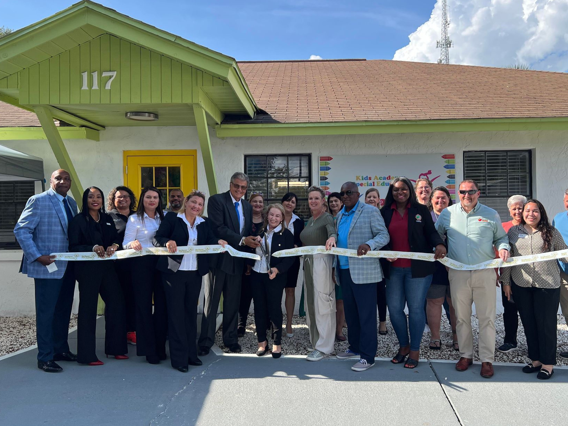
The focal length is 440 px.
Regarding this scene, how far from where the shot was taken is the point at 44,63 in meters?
5.45

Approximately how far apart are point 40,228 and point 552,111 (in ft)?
23.3

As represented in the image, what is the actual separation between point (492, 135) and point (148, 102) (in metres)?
5.27

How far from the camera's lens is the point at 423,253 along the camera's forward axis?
4446 millimetres

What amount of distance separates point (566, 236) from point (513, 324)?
1.17 metres

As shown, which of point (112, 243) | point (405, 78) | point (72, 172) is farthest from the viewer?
point (405, 78)

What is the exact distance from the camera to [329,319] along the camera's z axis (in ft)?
15.9

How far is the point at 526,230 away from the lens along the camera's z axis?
14.3 ft

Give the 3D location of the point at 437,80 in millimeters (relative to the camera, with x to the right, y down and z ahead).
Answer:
(3202, -2765, 9105)

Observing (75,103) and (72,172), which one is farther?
(72,172)

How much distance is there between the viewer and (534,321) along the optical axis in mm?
4339

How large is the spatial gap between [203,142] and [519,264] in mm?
4052

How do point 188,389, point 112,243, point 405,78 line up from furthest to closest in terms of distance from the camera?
point 405,78
point 112,243
point 188,389

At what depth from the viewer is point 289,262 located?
500cm

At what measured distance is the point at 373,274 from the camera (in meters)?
4.49

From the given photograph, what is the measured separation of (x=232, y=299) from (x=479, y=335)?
8.68ft

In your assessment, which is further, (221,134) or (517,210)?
(221,134)

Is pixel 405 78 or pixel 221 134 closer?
pixel 221 134

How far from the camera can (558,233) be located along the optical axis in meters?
4.30

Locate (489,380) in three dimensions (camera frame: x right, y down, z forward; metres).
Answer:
(1.96, 1.60, 4.20)

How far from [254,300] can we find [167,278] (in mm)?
1029

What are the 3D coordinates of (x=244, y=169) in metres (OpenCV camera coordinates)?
(-0.65, -0.72, 7.34)

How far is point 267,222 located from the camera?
509cm
